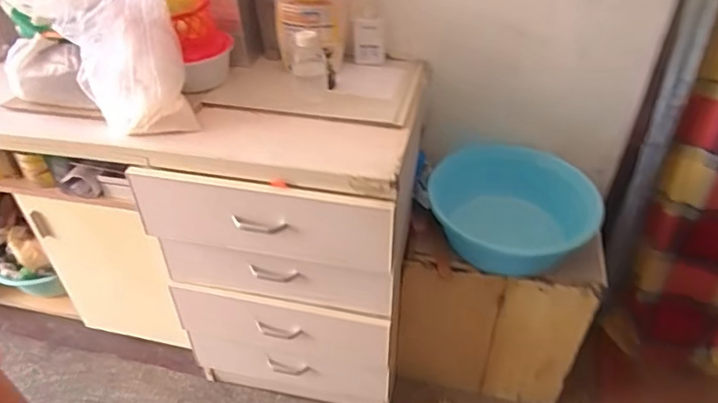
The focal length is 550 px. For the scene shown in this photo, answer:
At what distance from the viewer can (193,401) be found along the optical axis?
1410 mm

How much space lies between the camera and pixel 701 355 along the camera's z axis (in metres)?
1.37

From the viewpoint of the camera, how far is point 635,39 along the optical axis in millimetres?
1064

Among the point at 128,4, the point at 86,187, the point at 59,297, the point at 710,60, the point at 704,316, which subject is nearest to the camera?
the point at 128,4

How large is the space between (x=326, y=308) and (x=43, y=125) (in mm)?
789

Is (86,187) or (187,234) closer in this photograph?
(187,234)

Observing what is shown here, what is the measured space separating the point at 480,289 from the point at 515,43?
1.767 ft

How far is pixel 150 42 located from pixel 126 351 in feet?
3.05

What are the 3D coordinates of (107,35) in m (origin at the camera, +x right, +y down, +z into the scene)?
(-0.423, -0.279, 0.925)

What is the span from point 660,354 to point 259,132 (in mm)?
1159

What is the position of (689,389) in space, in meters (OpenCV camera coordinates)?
(0.825, 0.471, 1.375)

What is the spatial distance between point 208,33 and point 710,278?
1.22 meters

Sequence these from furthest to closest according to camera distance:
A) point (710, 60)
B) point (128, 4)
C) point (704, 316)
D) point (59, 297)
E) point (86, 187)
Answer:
point (59, 297) → point (704, 316) → point (86, 187) → point (710, 60) → point (128, 4)

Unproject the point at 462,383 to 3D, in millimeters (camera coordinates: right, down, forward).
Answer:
(262, 462, 1396)

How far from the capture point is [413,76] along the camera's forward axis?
3.825 ft

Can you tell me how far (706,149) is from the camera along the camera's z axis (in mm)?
1089

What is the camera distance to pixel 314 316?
1.15 m

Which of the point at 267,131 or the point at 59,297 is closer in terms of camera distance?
the point at 267,131

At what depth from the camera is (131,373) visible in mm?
1464

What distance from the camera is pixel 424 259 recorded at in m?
1.18

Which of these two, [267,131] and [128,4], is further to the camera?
[267,131]

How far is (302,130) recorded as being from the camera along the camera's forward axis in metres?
1.03

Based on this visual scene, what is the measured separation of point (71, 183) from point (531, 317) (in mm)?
1013
